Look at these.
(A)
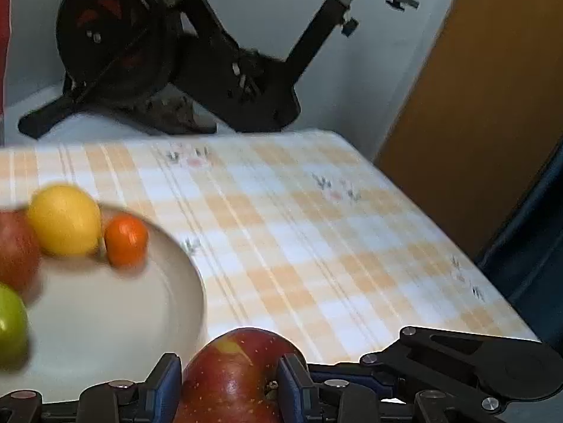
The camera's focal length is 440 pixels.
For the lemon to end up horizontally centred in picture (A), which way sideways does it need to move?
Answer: Right
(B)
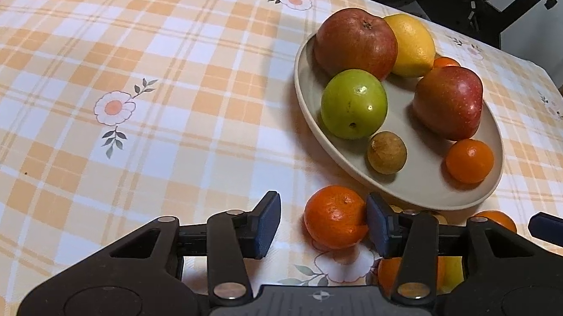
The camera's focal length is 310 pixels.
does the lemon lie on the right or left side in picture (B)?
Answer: Right
